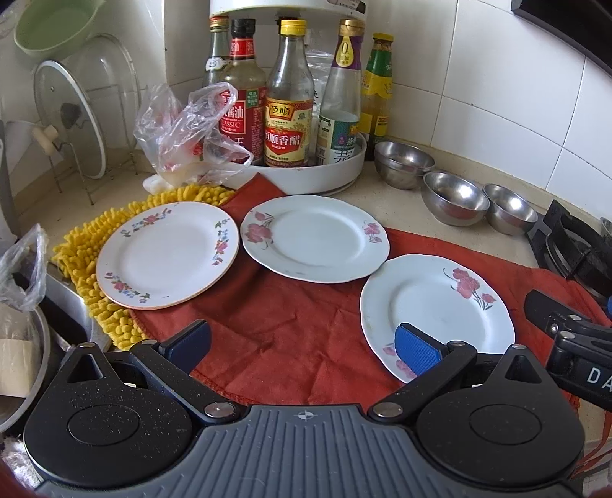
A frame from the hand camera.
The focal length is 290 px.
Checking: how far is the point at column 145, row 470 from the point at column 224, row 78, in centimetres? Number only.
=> 39.1
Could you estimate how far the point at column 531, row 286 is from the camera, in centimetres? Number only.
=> 32.0
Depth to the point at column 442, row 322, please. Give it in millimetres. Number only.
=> 267
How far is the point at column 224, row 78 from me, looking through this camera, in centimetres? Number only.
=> 30.7
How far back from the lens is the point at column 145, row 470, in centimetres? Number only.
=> 3.6
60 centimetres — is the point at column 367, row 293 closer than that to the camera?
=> yes
